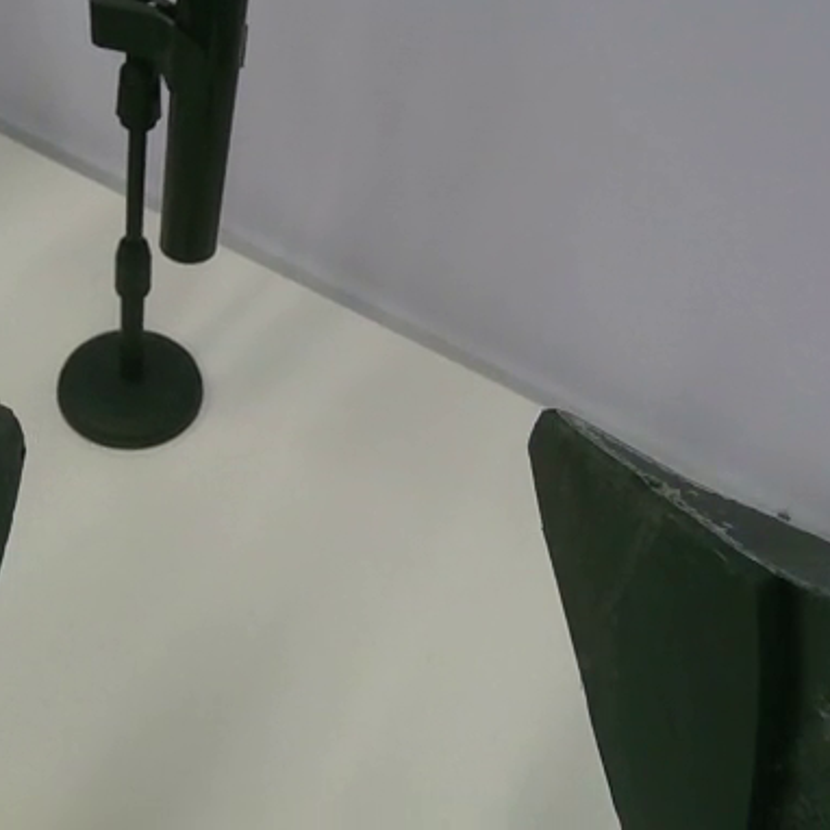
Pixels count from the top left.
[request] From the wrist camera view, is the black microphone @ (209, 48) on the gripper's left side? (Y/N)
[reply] Y.
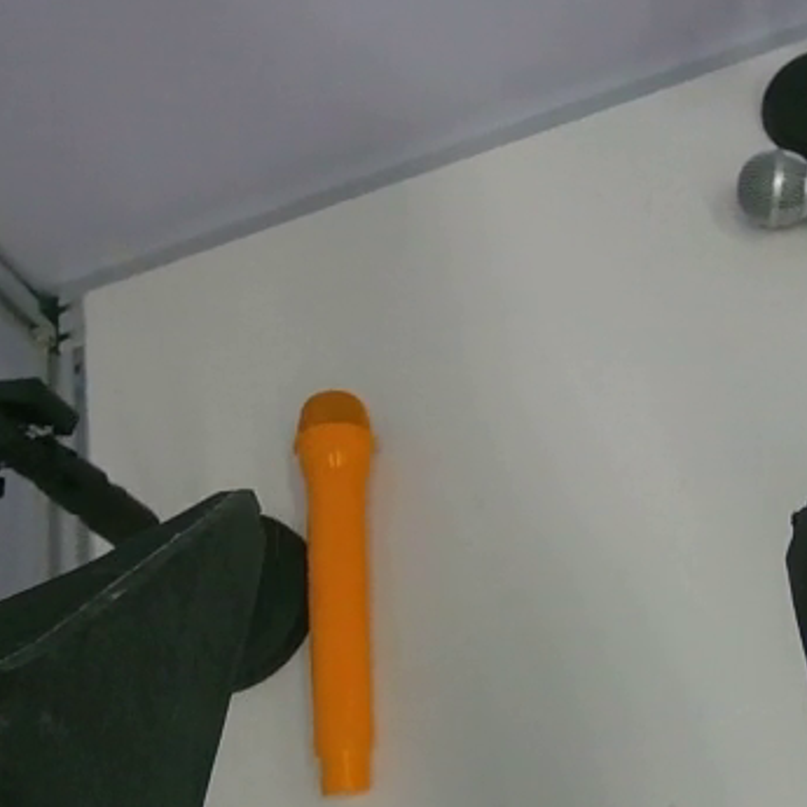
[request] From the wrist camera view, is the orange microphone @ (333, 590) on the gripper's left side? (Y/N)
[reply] Y.
